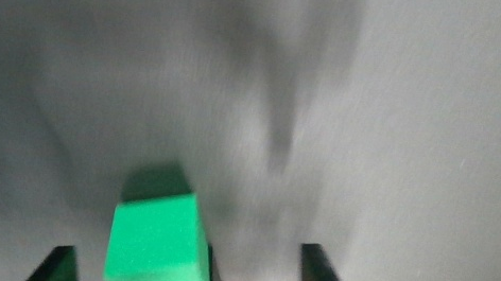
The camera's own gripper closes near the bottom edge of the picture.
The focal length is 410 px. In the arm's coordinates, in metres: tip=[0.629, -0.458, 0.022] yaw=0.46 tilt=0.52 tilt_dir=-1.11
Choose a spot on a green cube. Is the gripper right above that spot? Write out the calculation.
Green cube: at (156, 270)
Spot straight below the gripper: (189, 274)
Error right in the picture ≈ -0.010 m
Error up in the picture ≈ 0.023 m
Picture right, in the arm's axes = (cos(yaw), sin(yaw)) = (cos(0.46), sin(0.46)) = (0.896, 0.444)
Picture up, in the arm's axes = (-sin(yaw), cos(yaw)) = (-0.444, 0.896)
Move = error right × picture right + error up × picture up = -0.010 × (0.896, 0.444) + 0.023 × (-0.444, 0.896) = (-0.019, 0.016) m
New position = tip + move = (0.629, -0.458) + (-0.019, 0.016) = (0.610, -0.442) m
Length of the move = √((-0.019)² + 0.016²) = 0.025 m
Lined up (within 0.02 m)? 0.025 ≥ 0.02, so no
